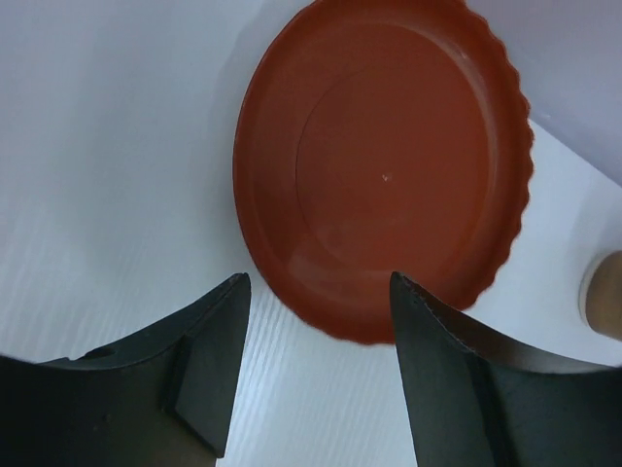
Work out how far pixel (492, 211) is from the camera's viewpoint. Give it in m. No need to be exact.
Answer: Close to 0.22 m.
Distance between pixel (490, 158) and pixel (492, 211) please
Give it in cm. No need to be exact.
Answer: I'd say 3 cm.
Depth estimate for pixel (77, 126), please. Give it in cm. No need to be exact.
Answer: Its depth is about 13 cm.
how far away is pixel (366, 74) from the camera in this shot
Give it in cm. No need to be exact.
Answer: I'd say 18 cm.
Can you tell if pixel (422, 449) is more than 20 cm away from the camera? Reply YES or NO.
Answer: NO
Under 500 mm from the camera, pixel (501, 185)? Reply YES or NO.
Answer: YES
